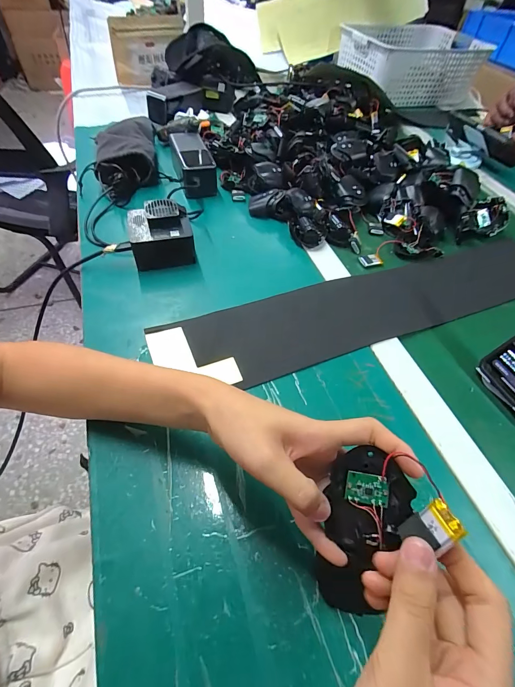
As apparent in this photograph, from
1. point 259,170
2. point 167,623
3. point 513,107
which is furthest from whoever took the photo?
point 513,107

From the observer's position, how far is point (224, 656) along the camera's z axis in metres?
0.214

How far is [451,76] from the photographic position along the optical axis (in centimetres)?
83.5

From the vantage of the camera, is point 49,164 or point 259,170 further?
point 49,164

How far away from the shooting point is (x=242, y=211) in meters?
0.525

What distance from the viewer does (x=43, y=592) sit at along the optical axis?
1.087 ft

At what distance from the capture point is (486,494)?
284 mm

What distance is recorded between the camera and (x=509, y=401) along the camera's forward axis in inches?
13.61

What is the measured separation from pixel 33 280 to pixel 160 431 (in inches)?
54.62

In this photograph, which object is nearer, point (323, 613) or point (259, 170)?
point (323, 613)

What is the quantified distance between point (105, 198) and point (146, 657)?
1.821ft

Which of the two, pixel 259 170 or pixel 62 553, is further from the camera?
pixel 259 170

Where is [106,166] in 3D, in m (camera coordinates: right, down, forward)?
(-0.235, -0.275, 0.509)

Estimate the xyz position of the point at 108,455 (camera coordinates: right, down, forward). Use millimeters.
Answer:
(-131, 98, 286)

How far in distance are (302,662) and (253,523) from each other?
0.287ft

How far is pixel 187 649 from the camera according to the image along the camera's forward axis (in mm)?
214

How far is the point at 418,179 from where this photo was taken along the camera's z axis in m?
0.544

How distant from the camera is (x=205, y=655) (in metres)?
0.213

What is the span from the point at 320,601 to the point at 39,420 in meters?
1.058

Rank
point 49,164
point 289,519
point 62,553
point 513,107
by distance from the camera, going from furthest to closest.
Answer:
point 49,164 → point 513,107 → point 62,553 → point 289,519

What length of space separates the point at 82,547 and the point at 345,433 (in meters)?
0.348

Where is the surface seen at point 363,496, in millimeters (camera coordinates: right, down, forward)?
(69, 99, 211)

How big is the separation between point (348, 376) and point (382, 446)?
14.0 cm
